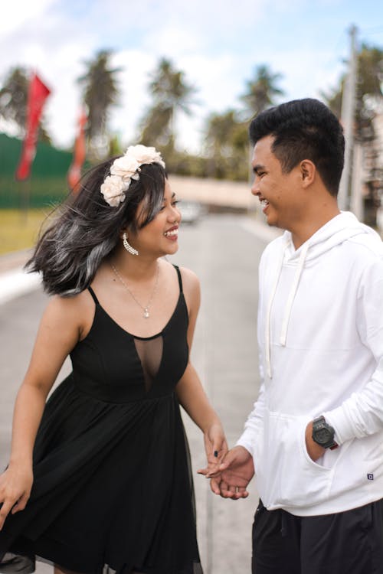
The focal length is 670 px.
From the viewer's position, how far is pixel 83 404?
7.20 feet

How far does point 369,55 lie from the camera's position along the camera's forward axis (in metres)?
14.0

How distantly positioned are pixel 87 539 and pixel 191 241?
2206 cm

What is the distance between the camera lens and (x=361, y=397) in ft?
5.32

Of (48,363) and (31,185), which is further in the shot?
(31,185)

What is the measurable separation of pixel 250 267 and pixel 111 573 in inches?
546

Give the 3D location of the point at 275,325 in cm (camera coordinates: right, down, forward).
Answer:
(23, 11, 185)

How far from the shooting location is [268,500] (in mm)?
1875

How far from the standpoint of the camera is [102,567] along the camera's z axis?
2.18m

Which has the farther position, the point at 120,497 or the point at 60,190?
the point at 60,190

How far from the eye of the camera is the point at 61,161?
36.4 metres

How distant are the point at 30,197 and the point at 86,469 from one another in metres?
29.9

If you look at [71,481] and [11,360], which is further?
[11,360]

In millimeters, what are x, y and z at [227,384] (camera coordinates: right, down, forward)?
(332, 892, 6098)

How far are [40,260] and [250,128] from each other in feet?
2.71

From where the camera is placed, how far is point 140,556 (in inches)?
84.9

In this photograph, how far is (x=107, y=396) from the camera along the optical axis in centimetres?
217

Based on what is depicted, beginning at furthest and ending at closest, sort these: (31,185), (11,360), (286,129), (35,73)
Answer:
(31,185) → (35,73) → (11,360) → (286,129)

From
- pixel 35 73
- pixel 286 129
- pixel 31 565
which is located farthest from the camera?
pixel 35 73

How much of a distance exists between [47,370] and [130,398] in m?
0.29

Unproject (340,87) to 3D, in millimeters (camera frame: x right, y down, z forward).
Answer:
(3655, -4895, 16375)

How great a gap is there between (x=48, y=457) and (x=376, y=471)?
1.03 m

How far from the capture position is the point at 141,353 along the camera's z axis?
2.17 meters
